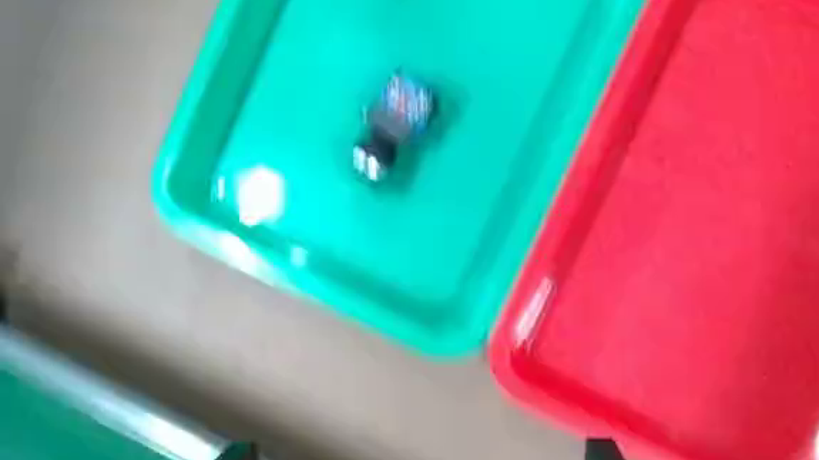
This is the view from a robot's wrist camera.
(1) If the camera pans left, will the red tray located at (707,312) drift toward the middle of the frame?
Solution: no
(2) From the camera's own point of view, is the red tray located at (707,312) toward its right or left?
Solution: right
